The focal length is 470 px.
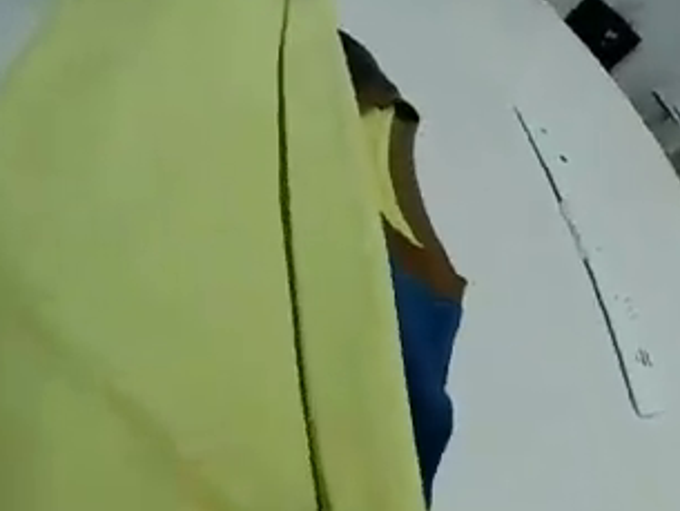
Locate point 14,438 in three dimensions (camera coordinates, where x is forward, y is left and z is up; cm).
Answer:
(9.7, 8.9, -4.3)

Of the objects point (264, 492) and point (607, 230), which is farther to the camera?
point (607, 230)

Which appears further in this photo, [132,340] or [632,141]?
[632,141]

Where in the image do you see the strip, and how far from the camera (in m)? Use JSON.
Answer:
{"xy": [591, 271], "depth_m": 0.305}

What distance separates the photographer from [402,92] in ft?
1.00

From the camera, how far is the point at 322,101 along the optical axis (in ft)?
0.76

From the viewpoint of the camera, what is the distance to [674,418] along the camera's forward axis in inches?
10.58

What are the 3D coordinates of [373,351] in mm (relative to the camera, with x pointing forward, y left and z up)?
(152, -11, -32)

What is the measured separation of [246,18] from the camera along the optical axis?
10.38 inches

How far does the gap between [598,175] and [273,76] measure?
0.36 m

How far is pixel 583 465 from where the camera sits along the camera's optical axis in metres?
0.19

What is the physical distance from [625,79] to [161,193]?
281.8 cm

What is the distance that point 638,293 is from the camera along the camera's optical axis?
33.6 centimetres

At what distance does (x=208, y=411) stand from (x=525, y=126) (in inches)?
14.76

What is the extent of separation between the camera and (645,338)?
301 mm

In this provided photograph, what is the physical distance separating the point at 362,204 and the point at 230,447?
111 millimetres

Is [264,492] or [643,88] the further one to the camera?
[643,88]

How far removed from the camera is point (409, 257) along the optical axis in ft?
0.67
